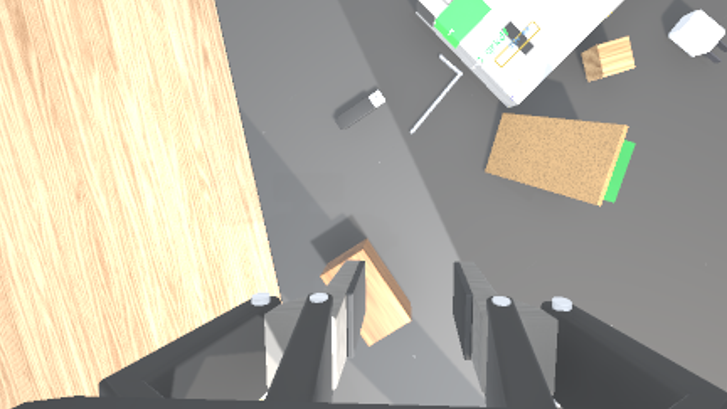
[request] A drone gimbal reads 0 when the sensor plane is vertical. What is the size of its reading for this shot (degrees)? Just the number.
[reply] 78
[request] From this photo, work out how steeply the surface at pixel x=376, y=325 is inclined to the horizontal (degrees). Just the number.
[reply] 0
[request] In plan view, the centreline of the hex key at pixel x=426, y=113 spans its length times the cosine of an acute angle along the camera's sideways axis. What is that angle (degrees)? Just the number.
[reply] 51
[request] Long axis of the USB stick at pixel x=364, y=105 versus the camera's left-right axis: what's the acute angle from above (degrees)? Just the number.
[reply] 34
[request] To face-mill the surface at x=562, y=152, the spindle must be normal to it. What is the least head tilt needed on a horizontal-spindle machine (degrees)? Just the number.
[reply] 34
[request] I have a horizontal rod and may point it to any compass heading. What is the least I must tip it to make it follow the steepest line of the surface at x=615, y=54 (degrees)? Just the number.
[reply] 0
